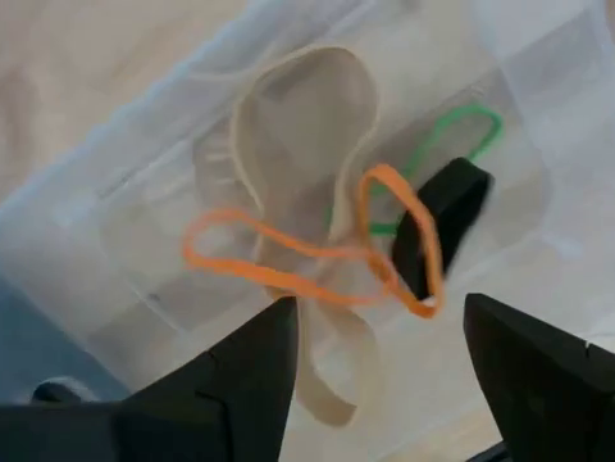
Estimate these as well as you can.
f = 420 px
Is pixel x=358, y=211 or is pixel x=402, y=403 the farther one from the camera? Pixel x=402, y=403.
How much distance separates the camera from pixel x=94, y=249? Approximately 17.7 cm.
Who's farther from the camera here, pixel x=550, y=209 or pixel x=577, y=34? Pixel x=550, y=209.
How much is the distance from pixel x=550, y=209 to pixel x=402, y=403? Approximately 12.1 cm.
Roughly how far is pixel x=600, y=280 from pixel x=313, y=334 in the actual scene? Approximately 14.1 cm.
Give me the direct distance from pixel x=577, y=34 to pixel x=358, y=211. Approximately 10.6 cm.
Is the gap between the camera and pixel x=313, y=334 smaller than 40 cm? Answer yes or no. Yes.
